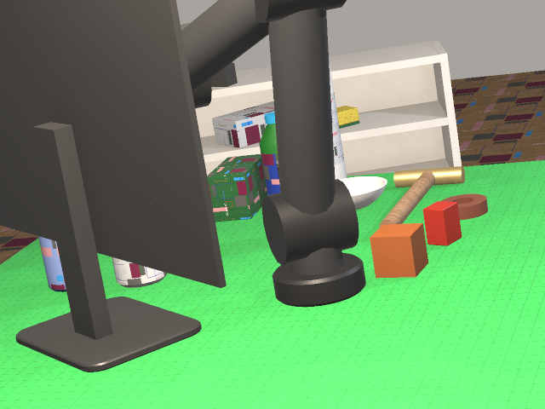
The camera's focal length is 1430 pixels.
1. In this picture, how far from the camera is the block at x=442, y=223 in m?
I'd estimate 1.95 m.
2. Pick the farther one: the hammer at x=420, y=188 or the surface at x=152, y=125.
My answer is the hammer at x=420, y=188.
3. If I'm looking through this camera, how far away is the surface at x=2, y=238 in m?
5.04 m, roughly.
4. Kindly provide the distance between the block at x=442, y=223 and the surface at x=152, y=125. Answer in m.
I get 0.54 m.
